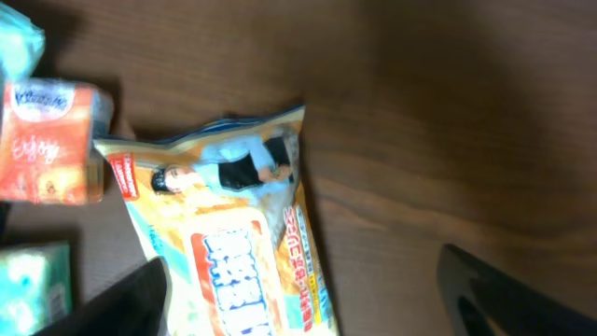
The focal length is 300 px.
Question: Tell me the coordinates of the green packet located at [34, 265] in the camera's frame of reference, where the axes are x right, y down, z forward, in centimetres.
Answer: (-16.0, 6.0, 18.3)

